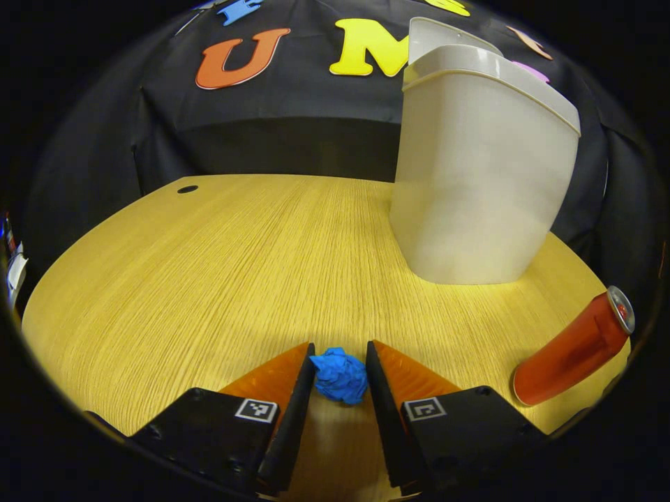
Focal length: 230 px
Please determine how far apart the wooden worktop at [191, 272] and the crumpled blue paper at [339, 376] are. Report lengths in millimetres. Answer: About 188 mm, straight-line.
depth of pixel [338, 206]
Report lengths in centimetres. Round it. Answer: Around 36 cm.
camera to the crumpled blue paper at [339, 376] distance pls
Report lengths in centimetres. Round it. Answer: 11 cm or so.
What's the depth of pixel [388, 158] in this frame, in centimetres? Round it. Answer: Its depth is about 48 cm.
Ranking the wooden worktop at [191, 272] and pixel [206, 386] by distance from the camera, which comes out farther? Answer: The wooden worktop at [191, 272] is the more distant one.
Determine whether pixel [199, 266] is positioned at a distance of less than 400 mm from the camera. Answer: yes
